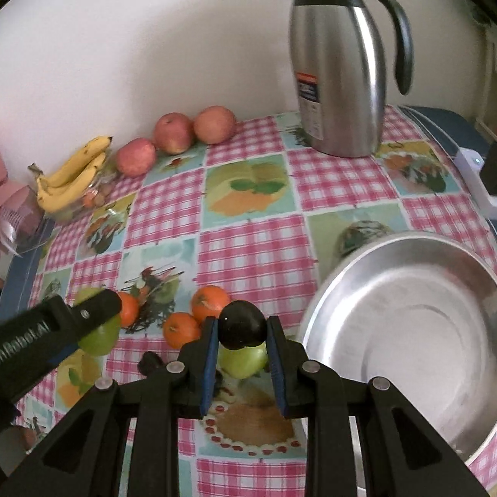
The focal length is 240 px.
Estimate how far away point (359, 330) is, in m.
0.180
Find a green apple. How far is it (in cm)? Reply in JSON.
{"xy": [101, 340], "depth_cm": 13.5}
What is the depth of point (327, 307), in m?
0.178
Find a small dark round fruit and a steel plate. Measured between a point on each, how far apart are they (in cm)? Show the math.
Small dark round fruit: pixel (241, 323), depth: about 11.3 cm
Steel plate: pixel (413, 309), depth: about 17.2 cm
Gap in the image plane: about 16.2 cm
Depth gap = 17.2 - 11.3 = 5.9 cm
Distance = sqrt(gap in the image plane^2 + depth gap^2) = sqrt(16.2^2 + 5.9^2) = 17.2 cm
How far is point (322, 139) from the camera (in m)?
0.274
